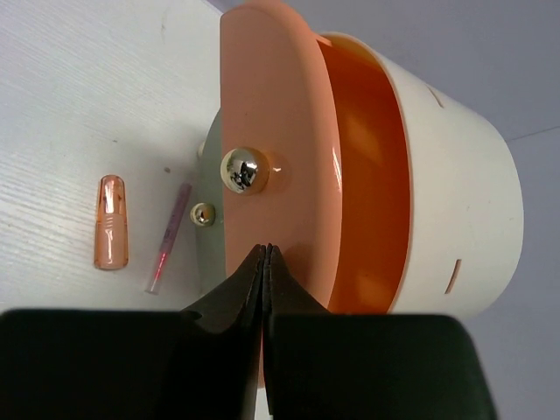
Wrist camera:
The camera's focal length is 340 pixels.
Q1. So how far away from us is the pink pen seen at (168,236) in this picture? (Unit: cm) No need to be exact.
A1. 34

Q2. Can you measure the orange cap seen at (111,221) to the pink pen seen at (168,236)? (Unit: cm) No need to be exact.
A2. 6

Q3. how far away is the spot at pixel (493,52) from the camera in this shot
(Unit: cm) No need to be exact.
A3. 41

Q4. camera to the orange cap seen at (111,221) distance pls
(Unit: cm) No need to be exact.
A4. 31

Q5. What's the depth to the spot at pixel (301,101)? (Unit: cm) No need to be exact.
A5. 14

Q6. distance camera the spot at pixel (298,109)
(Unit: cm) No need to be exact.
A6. 14

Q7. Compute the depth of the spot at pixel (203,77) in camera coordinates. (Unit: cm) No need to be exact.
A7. 40

